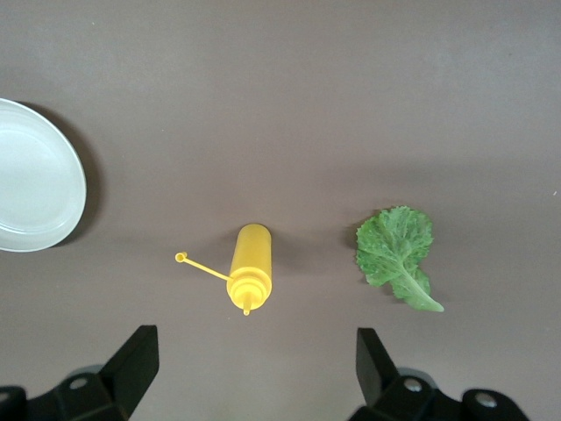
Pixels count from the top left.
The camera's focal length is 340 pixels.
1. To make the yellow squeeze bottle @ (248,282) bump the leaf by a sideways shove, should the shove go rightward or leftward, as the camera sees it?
rightward
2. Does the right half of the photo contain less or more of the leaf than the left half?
more
